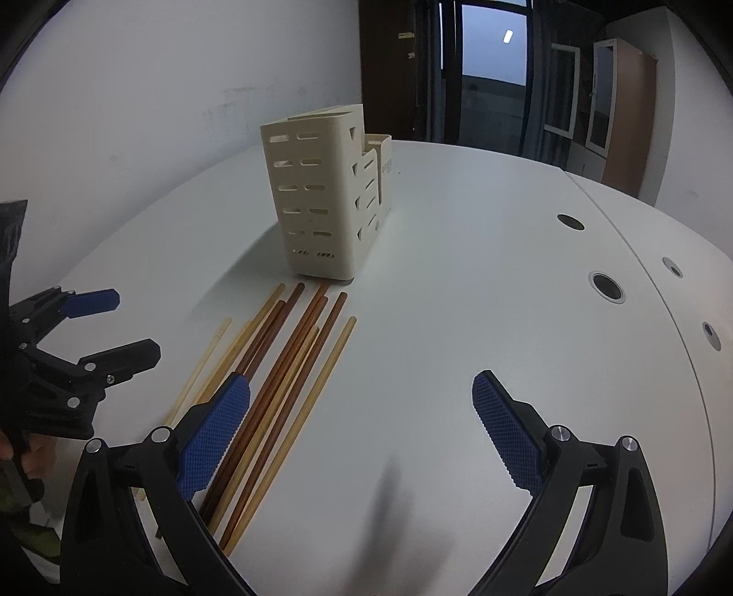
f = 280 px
- Next: the point at (403,112) or the point at (298,65), which is closer to the camera?
- It's the point at (298,65).
- Given 30 cm, is the point at (343,335) nearer the camera than that?
- Yep.
- Quick one: depth of the point at (596,206)? (Unit: centimeters)
- Roughly 44.7 cm.
